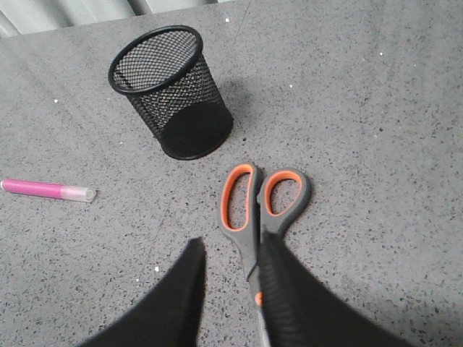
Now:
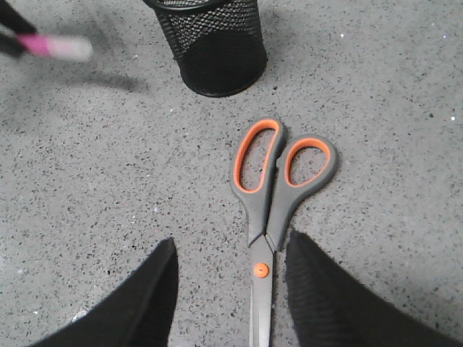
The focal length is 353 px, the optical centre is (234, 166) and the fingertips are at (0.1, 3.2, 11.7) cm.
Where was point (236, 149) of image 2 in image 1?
[220, 197]
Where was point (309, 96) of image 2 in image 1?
[274, 139]
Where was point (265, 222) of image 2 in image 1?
[257, 253]
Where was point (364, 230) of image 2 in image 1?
[348, 240]
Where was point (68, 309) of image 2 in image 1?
out of view
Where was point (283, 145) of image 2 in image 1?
[260, 184]
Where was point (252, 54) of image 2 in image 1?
[219, 117]
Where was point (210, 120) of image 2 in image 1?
[193, 179]
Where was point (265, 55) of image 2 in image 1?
[230, 116]
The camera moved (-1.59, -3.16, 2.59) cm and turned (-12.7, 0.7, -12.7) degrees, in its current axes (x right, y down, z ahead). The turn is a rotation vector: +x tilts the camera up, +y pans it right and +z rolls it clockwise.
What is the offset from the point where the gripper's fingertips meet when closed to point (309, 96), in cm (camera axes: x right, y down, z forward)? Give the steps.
Match in image 1: (274, 139)
Lens distortion: small
Without the rotation = (274, 139) rotated by (12.7, -0.7, 12.7) degrees = (285, 68)
Disparity in y = 68 - 96 = -28 px
Pixels from centre = 68 - 166 = -98 px
Depth = (focal length · move down - pixels from centre · move ahead) / disparity = (353 · (-3.16) - (-98) · 2.59) / (-28) = (-1115.48 - (-253.82)) / (-28) = -861.66 / (-28) = 30.8 cm
Right of the camera = (x - centre x) · depth / focal length = (309 - 234) · 30.8 / 353 = 6.5 cm
Down from the camera = (y - centre y) · depth / focal length = (96 - 166) · 30.8 / 353 = -6.1 cm
Offset = (right, down, depth) - fingertips = (6.5, -6.1, 30.8) - (0.1, 3.2, 11.7) = (6.4, -9.3, 19.1) cm
If I closed now, would that point be between the fingertips? no
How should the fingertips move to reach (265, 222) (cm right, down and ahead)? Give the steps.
Match in image 1: (257, 253)
Lens distortion: small
Without the rotation = (257, 253) rotated by (12.7, -0.7, 12.7) degrees = (241, 176)
Disparity in y = 176 - 222 = -46 px
Pixels from centre = 176 - 166 = 10 px
Depth = (focal length · move down - pixels from centre · move ahead) / disparity = (353 · (-3.16) - 10 · 2.59) / (-46) = (-1115.48 - 25.9) / (-46) = -1141.38 / (-46) = 24.8 cm
Right of the camera = (x - centre x) · depth / focal length = (265 - 234) · 24.8 / 353 = 2.2 cm
Down from the camera = (y - centre y) · depth / focal length = (222 - 166) · 24.8 / 353 = 3.9 cm
Offset = (right, down, depth) - fingertips = (2.2, 3.9, 24.8) - (0.1, 3.2, 11.7) = (2.1, 0.7, 13.1) cm
If I closed now, would that point be between the fingertips? no
